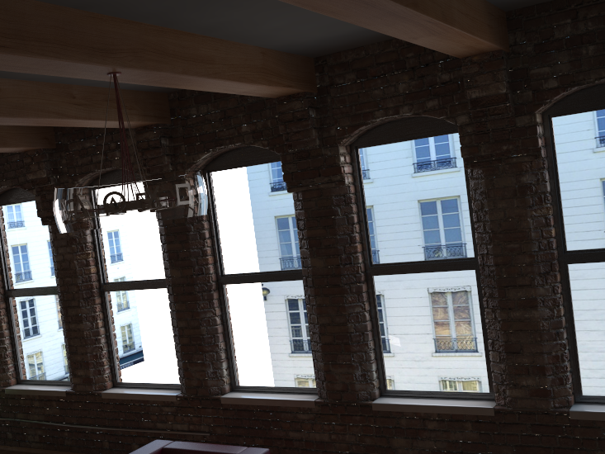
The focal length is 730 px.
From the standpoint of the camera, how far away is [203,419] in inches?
258

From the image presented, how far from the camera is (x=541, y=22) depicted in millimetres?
4767

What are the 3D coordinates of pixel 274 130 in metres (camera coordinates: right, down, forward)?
(-0.23, -0.78, 5.85)

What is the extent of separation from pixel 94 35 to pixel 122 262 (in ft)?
12.5

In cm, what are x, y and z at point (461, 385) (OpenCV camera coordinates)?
(119, 119, 551)

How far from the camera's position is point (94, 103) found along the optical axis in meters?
5.59

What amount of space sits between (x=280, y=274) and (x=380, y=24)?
3.04 meters

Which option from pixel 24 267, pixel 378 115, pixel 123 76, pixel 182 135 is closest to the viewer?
pixel 123 76

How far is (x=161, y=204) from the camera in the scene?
141 inches

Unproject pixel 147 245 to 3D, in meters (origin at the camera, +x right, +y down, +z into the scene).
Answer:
(-1.48, 0.18, 6.95)

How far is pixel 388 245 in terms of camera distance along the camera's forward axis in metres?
5.71

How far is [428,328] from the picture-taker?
5592mm

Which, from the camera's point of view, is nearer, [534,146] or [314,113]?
[534,146]

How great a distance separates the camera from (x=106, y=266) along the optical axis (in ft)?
23.8

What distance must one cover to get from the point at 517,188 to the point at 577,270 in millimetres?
695

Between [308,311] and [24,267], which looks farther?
[24,267]

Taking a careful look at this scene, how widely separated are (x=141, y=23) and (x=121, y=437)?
14.9ft

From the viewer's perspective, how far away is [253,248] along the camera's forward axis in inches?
250

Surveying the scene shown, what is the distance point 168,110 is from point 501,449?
3.83 metres

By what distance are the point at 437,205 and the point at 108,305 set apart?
3551 mm

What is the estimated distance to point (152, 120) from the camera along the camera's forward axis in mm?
6146

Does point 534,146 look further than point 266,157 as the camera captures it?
No

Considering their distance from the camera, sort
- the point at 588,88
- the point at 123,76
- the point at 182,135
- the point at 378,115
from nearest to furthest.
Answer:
the point at 123,76 < the point at 588,88 < the point at 378,115 < the point at 182,135
